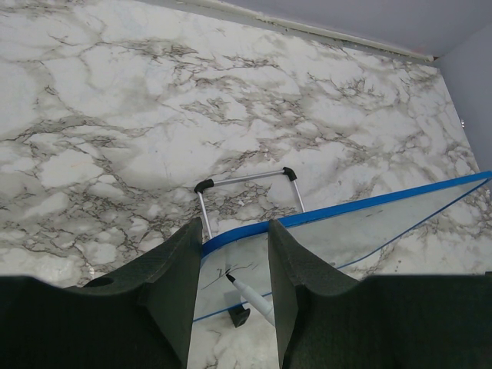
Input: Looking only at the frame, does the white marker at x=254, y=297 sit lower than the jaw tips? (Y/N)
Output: Y
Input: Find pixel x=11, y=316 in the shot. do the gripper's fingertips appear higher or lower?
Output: higher
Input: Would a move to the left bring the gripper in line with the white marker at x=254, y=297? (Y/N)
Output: N
